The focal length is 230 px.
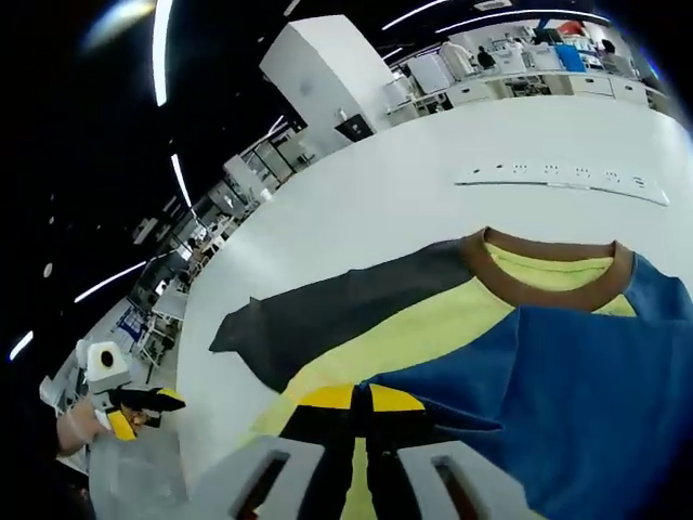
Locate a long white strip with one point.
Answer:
(558, 179)

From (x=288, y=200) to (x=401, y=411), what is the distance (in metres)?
0.907

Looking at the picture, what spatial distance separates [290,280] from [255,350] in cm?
12.1

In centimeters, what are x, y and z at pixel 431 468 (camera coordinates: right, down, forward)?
(2.0, 5.4, 4.5)

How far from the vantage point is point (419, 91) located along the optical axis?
1.609m

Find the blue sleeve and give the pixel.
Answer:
(563, 379)

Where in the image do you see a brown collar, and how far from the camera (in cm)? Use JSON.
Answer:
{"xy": [547, 284], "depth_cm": 11.3}

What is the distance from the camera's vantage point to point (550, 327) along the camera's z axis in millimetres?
97

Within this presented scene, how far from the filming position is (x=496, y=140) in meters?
0.292

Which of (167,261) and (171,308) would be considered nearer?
(171,308)

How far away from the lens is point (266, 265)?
0.445 meters

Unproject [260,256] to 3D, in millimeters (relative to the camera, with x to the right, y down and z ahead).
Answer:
(-242, -53, 527)

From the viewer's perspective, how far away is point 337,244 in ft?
1.074

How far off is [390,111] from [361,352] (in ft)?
8.394

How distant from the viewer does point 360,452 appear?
0.369 feet

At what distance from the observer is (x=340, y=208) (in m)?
0.430

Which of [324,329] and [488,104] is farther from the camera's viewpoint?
[488,104]

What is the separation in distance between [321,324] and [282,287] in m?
0.143

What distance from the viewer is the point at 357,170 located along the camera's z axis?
57.0 cm

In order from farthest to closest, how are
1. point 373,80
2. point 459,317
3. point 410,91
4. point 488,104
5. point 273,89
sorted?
point 273,89 → point 373,80 → point 410,91 → point 488,104 → point 459,317
